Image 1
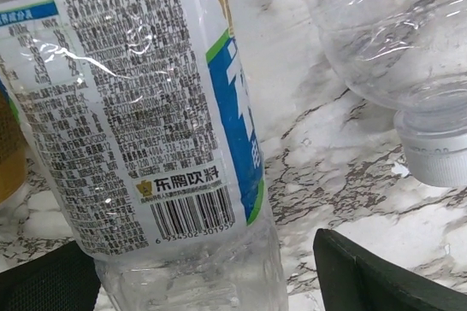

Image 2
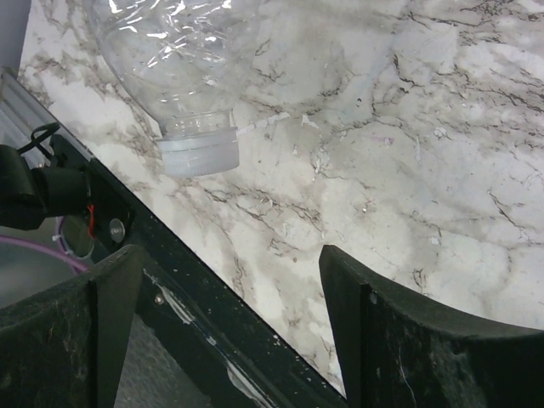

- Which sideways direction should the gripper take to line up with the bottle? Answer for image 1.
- left
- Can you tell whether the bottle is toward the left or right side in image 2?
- left
